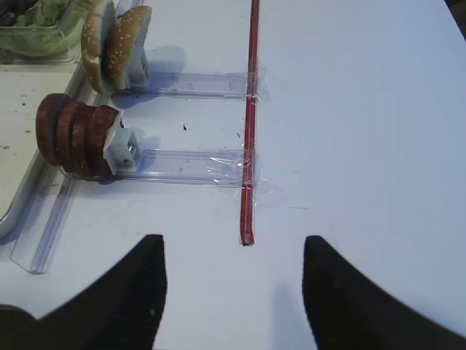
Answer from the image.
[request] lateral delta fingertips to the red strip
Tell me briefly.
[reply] The lateral offset of the red strip from the gripper fingertips is 0.4 in right.
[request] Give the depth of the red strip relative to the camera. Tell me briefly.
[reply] The range from the camera to the red strip is 12.2 in.
